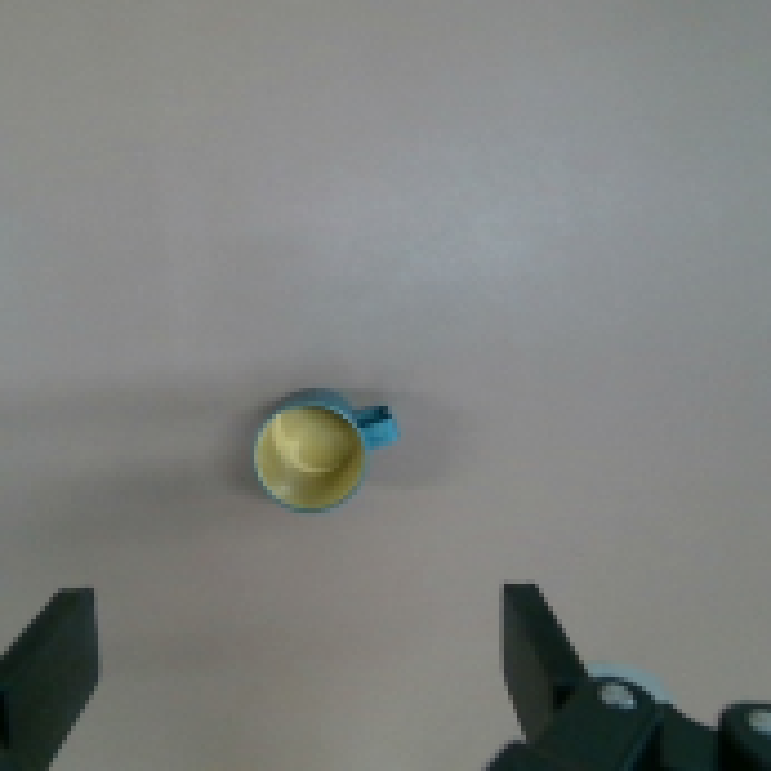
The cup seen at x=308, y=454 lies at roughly 58.0 cm from the camera.
